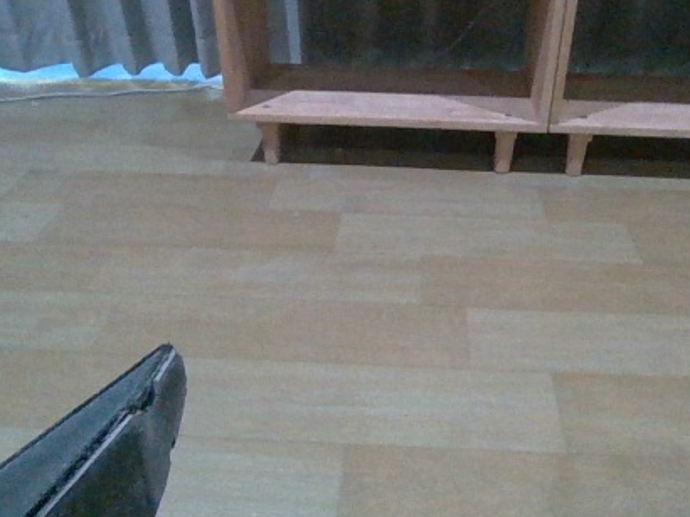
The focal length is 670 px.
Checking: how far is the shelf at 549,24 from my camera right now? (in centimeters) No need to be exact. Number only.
116
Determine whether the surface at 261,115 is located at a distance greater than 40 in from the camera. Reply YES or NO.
YES
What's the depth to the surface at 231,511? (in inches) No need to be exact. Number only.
27
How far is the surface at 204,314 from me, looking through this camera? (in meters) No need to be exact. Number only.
0.94
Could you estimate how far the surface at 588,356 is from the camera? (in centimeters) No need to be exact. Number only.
85
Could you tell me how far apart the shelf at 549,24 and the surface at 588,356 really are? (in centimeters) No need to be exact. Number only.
62
